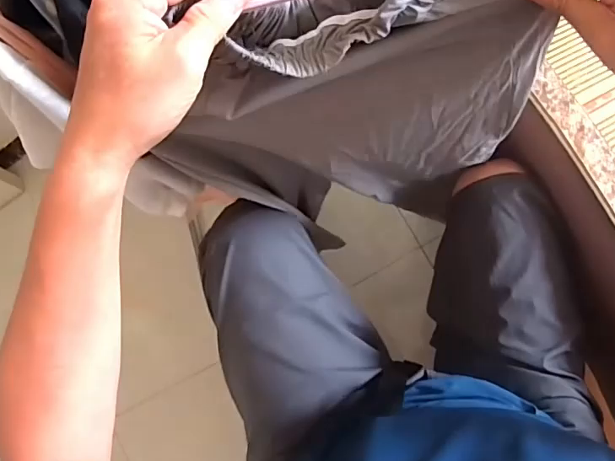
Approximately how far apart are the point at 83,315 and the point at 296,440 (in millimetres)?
328

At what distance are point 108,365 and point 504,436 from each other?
0.29m

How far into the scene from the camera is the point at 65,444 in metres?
0.29

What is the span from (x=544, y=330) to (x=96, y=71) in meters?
0.51

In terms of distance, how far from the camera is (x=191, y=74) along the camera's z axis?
0.851ft

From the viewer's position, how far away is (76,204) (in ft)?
0.85

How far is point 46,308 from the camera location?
27.1 cm

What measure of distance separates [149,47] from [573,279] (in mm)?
517

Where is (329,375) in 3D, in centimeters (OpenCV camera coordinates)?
(2.5, 16.6, 58.0)

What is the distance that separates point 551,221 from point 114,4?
0.51 m

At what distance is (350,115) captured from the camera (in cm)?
41.4

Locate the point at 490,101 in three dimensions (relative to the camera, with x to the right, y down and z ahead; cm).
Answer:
(15.7, -11.2, 41.8)

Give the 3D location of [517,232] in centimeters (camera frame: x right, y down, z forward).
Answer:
(23.8, 0.1, 55.4)

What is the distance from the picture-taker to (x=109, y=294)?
1.019 ft

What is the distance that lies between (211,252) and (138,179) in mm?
144

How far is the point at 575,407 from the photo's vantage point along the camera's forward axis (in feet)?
1.63

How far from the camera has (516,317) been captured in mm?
535

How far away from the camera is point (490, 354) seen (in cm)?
54.8
